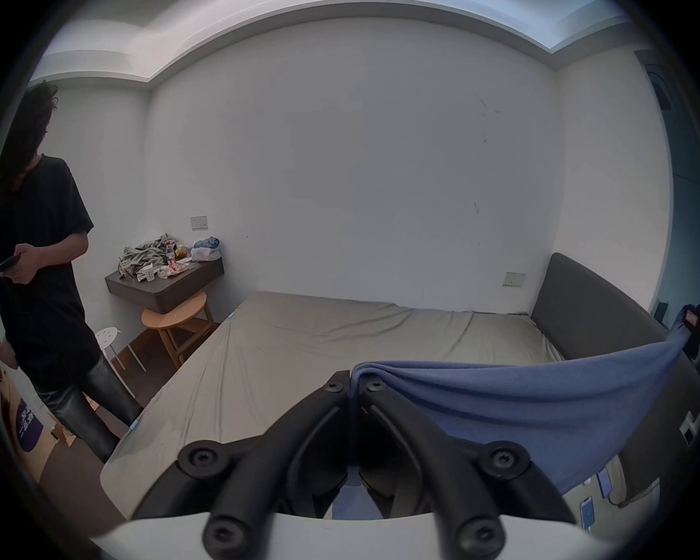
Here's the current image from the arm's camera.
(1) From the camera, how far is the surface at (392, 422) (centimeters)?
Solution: ~6.5 centimeters
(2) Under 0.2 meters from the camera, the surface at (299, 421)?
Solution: yes
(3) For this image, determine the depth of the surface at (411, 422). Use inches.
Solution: ~2.4 inches
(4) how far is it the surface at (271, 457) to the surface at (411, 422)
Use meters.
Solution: ~0.048 meters
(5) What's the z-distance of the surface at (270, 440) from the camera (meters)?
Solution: ~0.050 meters
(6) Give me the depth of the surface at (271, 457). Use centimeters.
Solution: ~4.3 centimeters
